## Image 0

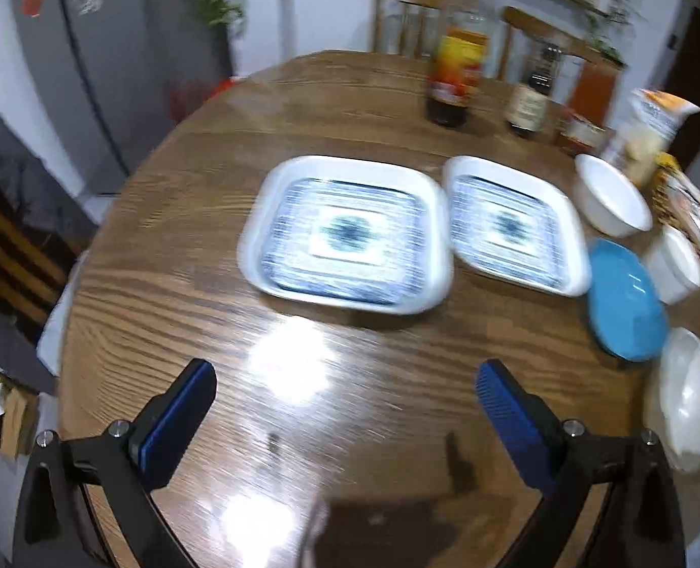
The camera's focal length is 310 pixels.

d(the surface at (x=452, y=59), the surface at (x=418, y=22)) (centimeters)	94.0
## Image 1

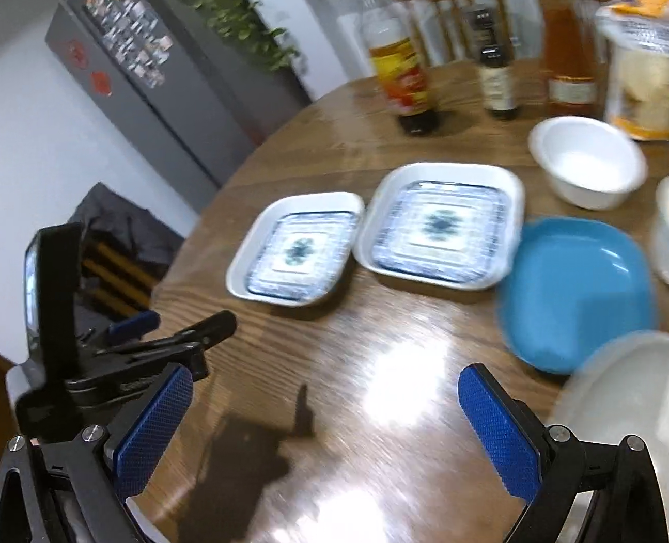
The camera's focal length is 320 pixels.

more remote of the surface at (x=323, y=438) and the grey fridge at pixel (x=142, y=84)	grey fridge at pixel (x=142, y=84)
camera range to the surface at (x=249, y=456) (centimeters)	24.2
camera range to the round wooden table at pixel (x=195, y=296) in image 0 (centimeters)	21.8
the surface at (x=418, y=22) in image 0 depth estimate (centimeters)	83.9
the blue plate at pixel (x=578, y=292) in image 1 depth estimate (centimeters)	19.8
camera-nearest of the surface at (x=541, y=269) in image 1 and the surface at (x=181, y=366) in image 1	surface at (x=181, y=366) in image 1
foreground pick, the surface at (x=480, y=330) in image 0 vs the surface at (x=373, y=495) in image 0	surface at (x=373, y=495) in image 0
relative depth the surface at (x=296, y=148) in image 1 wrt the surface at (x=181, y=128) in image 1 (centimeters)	-70.1
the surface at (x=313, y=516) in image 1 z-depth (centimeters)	19.1
